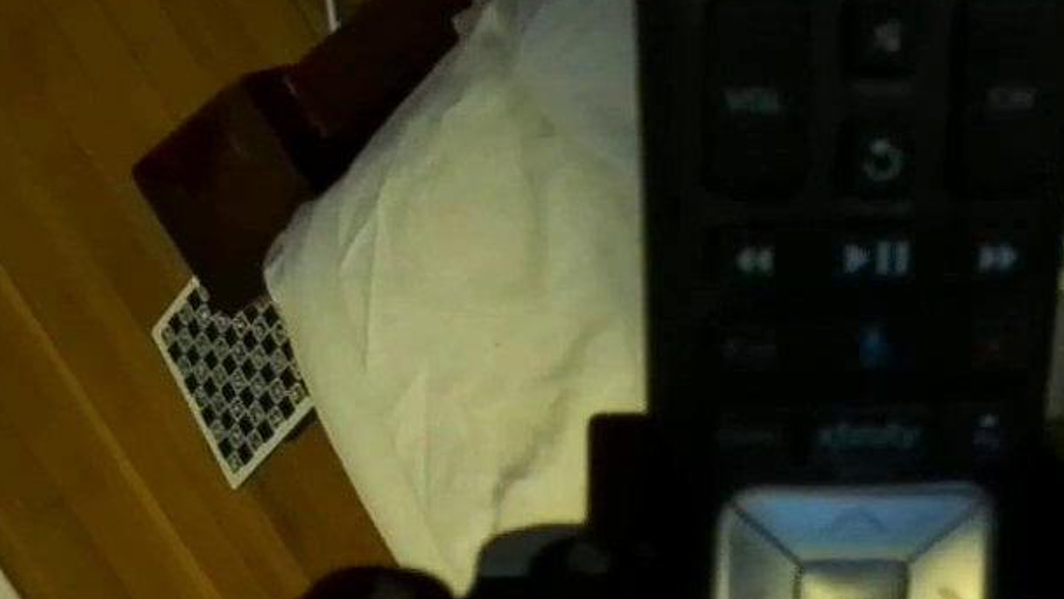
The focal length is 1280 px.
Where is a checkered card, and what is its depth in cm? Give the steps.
Position in the image: (224, 351)
Endpoints: (193, 283), (277, 444)
Size in pixels = √((277 − 193)² + (444 − 283)²) = 182 px
Physical size ≈ 19.1 cm
Depth = focal length × physical size ÷ size in pixels = 1280 × 19.1 ÷ 182 = 134.3 cm
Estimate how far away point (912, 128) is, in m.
0.13
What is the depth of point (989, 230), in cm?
13.5
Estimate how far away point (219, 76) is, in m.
1.23
